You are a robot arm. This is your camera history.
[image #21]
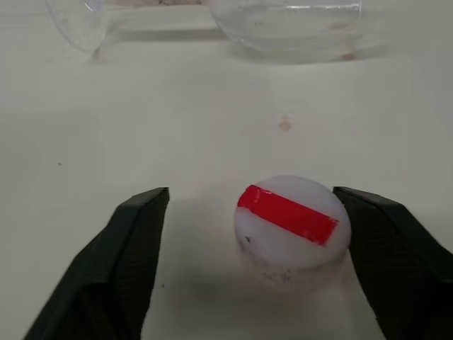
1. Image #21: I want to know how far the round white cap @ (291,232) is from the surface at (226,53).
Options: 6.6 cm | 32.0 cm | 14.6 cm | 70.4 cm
14.6 cm
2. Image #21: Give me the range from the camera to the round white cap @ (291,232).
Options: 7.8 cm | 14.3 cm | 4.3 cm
7.8 cm
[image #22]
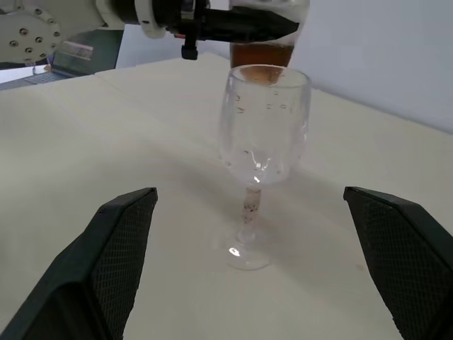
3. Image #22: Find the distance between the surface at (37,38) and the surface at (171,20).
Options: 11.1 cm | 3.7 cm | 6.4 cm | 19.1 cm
11.1 cm
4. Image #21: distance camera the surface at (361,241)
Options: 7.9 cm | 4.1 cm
7.9 cm
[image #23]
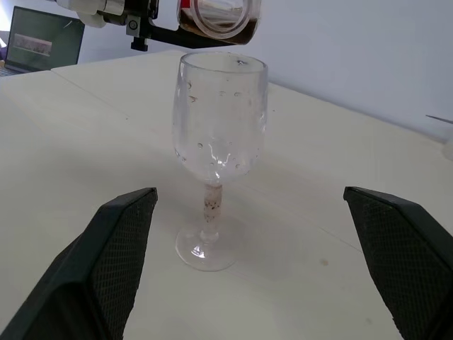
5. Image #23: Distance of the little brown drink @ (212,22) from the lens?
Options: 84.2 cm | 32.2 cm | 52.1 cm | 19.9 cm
19.9 cm
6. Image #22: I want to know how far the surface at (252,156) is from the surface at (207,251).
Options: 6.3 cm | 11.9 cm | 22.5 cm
11.9 cm
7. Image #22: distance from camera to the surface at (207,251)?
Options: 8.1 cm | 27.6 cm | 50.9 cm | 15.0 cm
27.6 cm
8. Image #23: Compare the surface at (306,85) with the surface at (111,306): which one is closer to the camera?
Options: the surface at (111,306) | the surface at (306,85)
the surface at (111,306)
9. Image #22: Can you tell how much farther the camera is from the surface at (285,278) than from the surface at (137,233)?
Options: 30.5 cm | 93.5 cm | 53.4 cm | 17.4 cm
17.4 cm
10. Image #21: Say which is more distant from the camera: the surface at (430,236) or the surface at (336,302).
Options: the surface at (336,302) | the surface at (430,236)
the surface at (336,302)
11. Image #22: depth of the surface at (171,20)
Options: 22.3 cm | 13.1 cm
22.3 cm
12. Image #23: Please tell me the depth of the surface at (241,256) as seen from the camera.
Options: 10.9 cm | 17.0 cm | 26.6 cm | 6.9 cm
26.6 cm
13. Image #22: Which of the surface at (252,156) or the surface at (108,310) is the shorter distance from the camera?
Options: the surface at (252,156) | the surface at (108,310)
the surface at (108,310)
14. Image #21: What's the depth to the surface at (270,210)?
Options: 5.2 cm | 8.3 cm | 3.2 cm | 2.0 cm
8.3 cm
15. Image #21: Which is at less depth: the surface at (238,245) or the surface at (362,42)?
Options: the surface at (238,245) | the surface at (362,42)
the surface at (238,245)
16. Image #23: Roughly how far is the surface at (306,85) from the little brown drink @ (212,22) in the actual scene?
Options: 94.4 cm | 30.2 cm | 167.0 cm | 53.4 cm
53.4 cm
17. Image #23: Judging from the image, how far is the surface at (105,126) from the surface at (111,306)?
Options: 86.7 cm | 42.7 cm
42.7 cm
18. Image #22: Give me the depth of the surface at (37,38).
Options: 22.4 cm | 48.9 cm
22.4 cm
